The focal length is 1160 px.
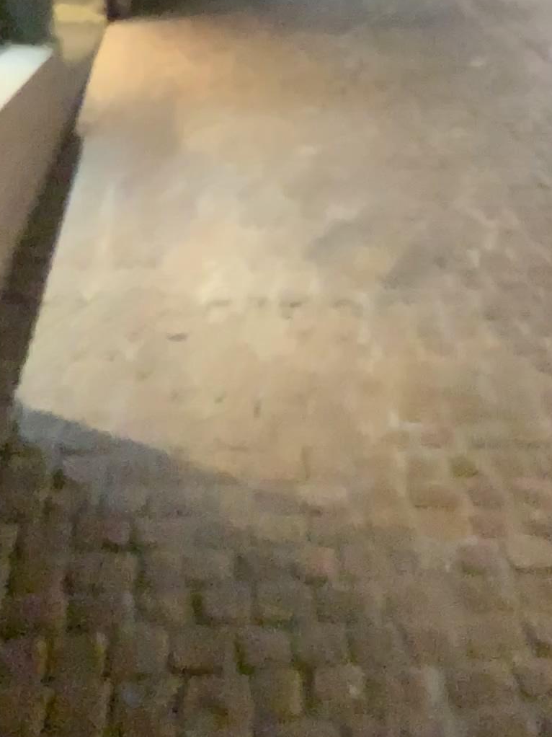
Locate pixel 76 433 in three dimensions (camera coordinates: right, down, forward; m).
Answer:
(-0.42, 0.14, 2.50)

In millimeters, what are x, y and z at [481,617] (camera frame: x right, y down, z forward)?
(356, 430, 1999)

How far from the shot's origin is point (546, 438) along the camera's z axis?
2.53 m

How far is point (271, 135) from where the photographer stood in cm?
440

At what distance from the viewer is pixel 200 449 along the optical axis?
2.46 m

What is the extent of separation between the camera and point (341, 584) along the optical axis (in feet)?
6.82

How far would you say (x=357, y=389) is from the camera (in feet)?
8.87

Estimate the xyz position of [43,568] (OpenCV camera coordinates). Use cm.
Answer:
(-41, 35, 210)

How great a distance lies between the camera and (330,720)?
1.79m

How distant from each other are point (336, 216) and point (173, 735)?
7.29 ft

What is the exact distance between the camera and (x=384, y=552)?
7.11 feet

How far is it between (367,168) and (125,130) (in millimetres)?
943

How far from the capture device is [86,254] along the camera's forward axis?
334 cm

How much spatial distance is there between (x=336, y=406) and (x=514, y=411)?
41 cm

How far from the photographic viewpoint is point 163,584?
2067mm
